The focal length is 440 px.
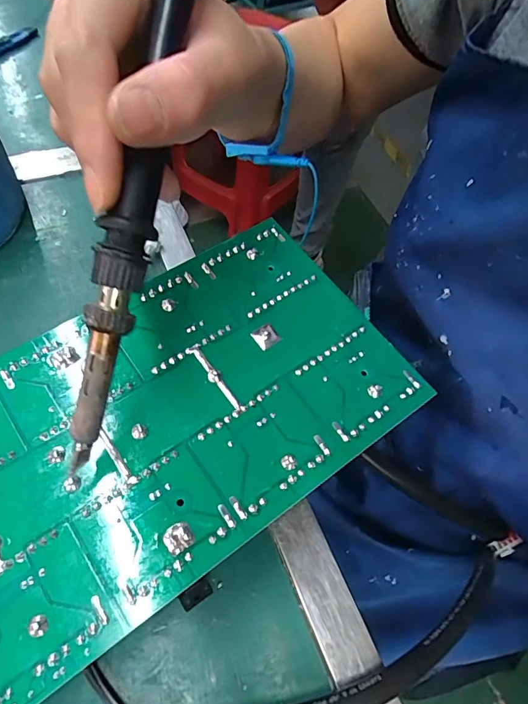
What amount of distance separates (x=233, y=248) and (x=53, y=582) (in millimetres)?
189

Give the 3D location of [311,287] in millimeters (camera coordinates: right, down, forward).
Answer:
(24, -34, 253)

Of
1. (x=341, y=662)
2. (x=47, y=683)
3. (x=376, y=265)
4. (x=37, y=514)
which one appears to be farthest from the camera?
(x=376, y=265)

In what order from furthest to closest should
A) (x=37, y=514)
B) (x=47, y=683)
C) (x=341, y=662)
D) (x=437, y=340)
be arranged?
(x=437, y=340) → (x=341, y=662) → (x=37, y=514) → (x=47, y=683)

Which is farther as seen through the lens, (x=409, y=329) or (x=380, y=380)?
(x=409, y=329)

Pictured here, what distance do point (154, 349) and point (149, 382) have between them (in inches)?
0.69

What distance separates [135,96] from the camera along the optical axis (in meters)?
0.13

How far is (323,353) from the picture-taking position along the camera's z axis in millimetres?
234

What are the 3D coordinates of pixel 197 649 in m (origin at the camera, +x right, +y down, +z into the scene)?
(-0.033, 0.142, 0.197)

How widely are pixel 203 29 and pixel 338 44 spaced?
0.23 m

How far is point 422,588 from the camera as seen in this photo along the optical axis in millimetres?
326

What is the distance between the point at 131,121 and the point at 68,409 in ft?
0.42

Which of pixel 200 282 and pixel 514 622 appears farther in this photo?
pixel 514 622

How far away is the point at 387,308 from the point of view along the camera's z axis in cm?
30.8

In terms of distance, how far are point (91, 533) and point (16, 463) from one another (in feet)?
0.15

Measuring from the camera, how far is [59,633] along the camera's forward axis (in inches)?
6.10

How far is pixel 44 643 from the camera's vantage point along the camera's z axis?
0.501ft

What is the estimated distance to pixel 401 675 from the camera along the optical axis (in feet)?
0.64

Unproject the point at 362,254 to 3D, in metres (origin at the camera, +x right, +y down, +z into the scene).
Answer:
(0.352, -0.356, 1.727)

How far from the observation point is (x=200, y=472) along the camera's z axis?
0.19m

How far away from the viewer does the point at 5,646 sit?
15.0 cm

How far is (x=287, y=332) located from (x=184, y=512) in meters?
0.11

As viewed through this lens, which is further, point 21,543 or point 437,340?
point 437,340
